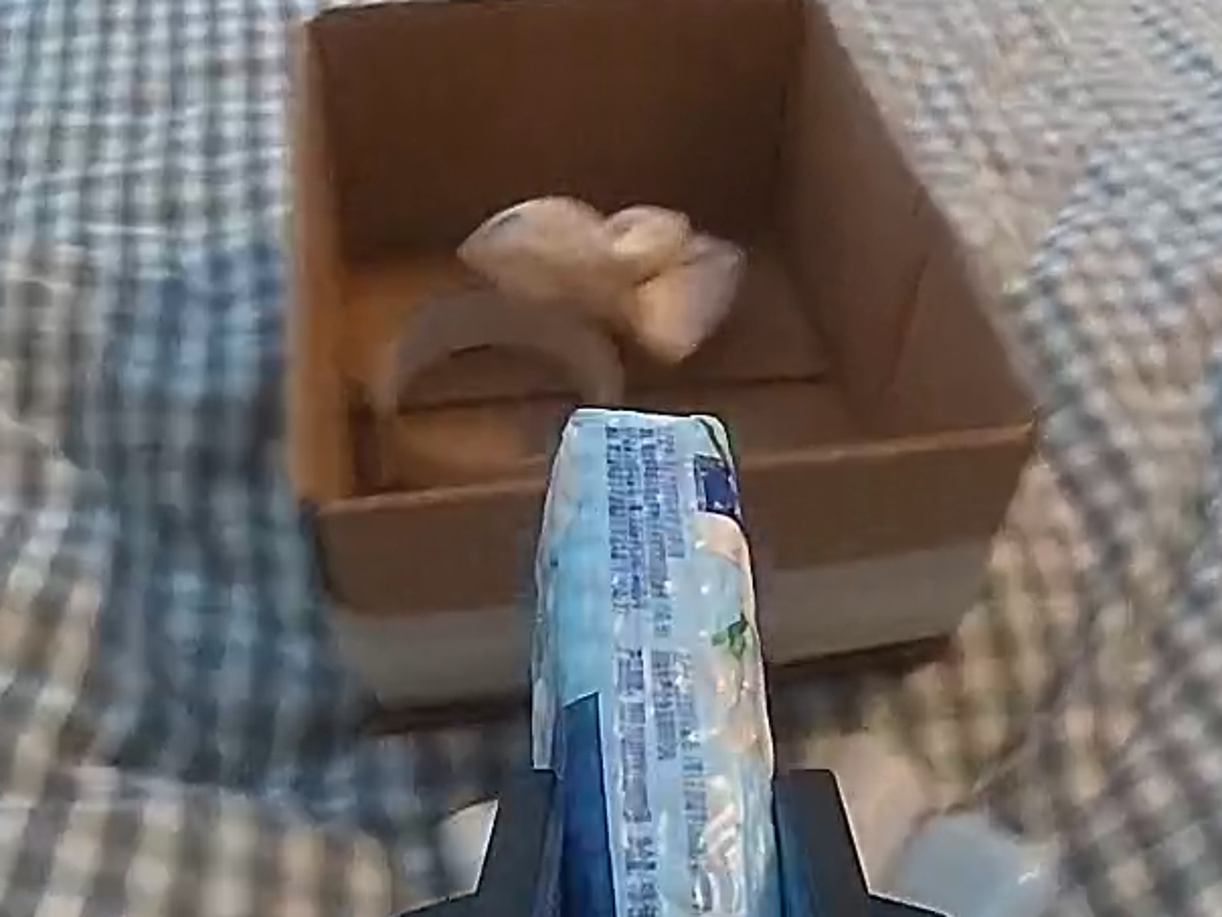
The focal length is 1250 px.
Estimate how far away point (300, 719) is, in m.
0.36
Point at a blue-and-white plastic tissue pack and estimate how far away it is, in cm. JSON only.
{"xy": [646, 664], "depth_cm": 12.2}
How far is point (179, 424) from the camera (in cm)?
40.8
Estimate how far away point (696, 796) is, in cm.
11.2
